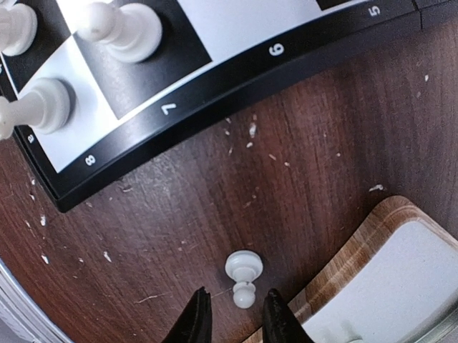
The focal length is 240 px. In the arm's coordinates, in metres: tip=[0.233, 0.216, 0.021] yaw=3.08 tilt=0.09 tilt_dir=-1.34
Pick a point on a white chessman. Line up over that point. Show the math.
White chessman: pixel (44, 108)
Where the gripper would land: (237, 278)
Gap right in the picture: about -0.053 m
Gap up in the picture: about 0.082 m
Picture right, in the arm's axes = (cos(yaw), sin(yaw)) = (cos(3.08), sin(3.08)) = (-0.998, 0.062)
Picture up, in the arm's axes = (-sin(yaw), cos(yaw)) = (-0.062, -0.998)
Move = gap right * picture right + gap up * picture up = -0.053 * (-0.998, 0.062) + 0.082 * (-0.062, -0.998) = (0.048, -0.085) m
Target = tip + move = (0.233, 0.216) + (0.048, -0.085) = (0.281, 0.131) m
Distance to move = sqrt(0.048^2 + (-0.085)^2) = 0.098 m
Lined up already (within 0.02 m)? 0.098 >= 0.02, so no
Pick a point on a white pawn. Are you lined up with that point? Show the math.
White pawn: pixel (129, 28)
Where the gripper would land: (237, 278)
Gap right in the picture: about -0.022 m
Gap up in the picture: about 0.098 m
Picture right, in the arm's axes = (cos(yaw), sin(yaw)) = (cos(3.08), sin(3.08)) = (-0.998, 0.062)
Picture up, in the arm's axes = (-sin(yaw), cos(yaw)) = (-0.062, -0.998)
Move = gap right * picture right + gap up * picture up = -0.022 * (-0.998, 0.062) + 0.098 * (-0.062, -0.998) = (0.016, -0.099) m
Target = tip + move = (0.233, 0.216) + (0.016, -0.099) = (0.249, 0.117) m
Distance to move = sqrt(0.016^2 + (-0.099)^2) = 0.100 m
Lined up (within 0.02 m)? 0.100 >= 0.02, so no
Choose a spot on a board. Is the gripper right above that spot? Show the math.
Board: pixel (387, 289)
Where the gripper would land: (237, 278)
Gap right in the picture: about 0.085 m
Gap up in the picture: about -0.019 m
Picture right, in the arm's axes = (cos(yaw), sin(yaw)) = (cos(3.08), sin(3.08)) = (-0.998, 0.062)
Picture up, in the arm's axes = (-sin(yaw), cos(yaw)) = (-0.062, -0.998)
Move = gap right * picture right + gap up * picture up = 0.085 * (-0.998, 0.062) + (-0.019) * (-0.062, -0.998) = (-0.084, 0.024) m
Target = tip + move = (0.233, 0.216) + (-0.084, 0.024) = (0.149, 0.240) m
Distance to move = sqrt((-0.084)^2 + 0.024^2) = 0.087 m
Lined up (within 0.02 m)? 0.087 >= 0.02, so no
